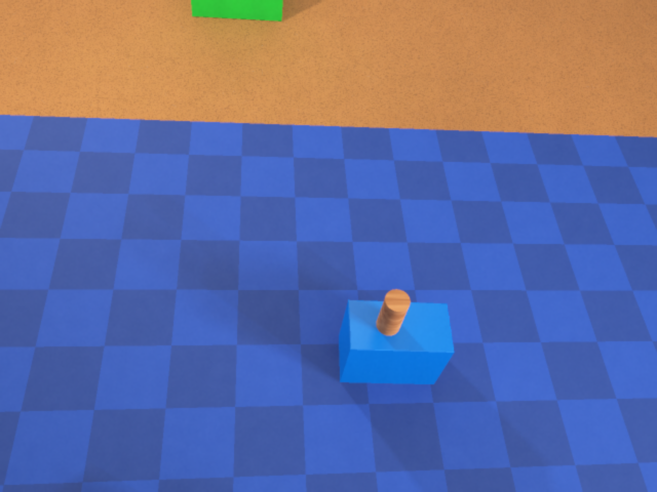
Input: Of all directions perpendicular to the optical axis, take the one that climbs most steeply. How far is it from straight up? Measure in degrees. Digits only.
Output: 55
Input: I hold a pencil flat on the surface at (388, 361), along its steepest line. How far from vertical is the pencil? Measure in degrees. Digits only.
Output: 0
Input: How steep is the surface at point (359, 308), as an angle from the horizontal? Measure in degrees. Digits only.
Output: 0
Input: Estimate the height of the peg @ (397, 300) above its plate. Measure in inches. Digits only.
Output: 1.4
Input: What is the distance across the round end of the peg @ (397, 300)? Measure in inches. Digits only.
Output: 0.7
